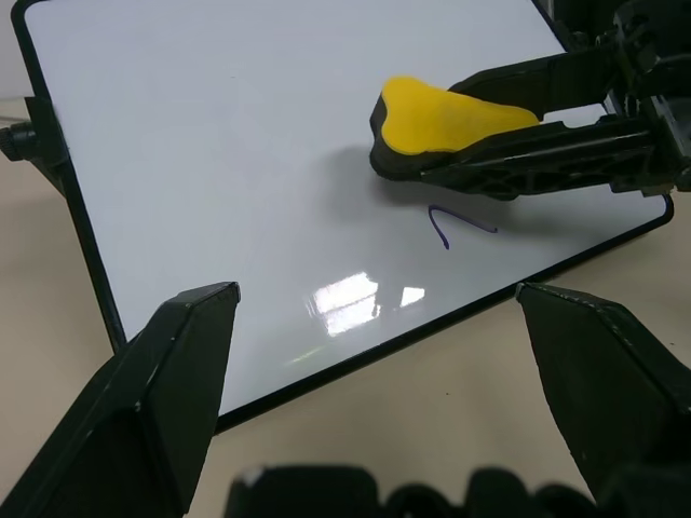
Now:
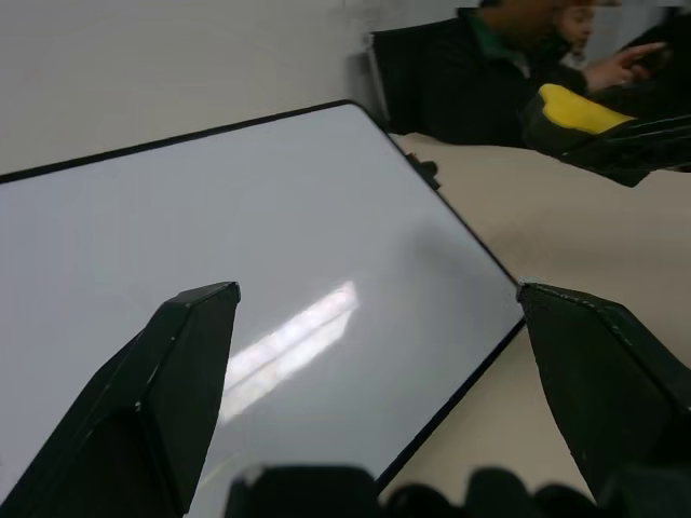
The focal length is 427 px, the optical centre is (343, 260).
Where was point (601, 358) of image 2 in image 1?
on the gripper
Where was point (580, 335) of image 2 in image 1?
on the gripper
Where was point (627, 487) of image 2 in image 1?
on the gripper
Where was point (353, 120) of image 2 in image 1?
out of view
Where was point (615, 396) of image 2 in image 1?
on the gripper
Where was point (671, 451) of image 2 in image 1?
on the gripper
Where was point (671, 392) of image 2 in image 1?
on the gripper
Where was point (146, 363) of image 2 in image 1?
on the gripper
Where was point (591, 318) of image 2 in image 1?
on the gripper
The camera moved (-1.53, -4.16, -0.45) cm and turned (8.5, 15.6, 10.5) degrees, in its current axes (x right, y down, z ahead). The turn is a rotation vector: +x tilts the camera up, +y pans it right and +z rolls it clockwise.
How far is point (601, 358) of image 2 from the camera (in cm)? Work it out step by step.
Match in image 1: it moves with the camera, so can't triangulate
Estimated depth ≈ 7.2 cm
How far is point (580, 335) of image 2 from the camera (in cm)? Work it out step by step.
Match in image 1: it moves with the camera, so can't triangulate
Estimated depth ≈ 7.9 cm
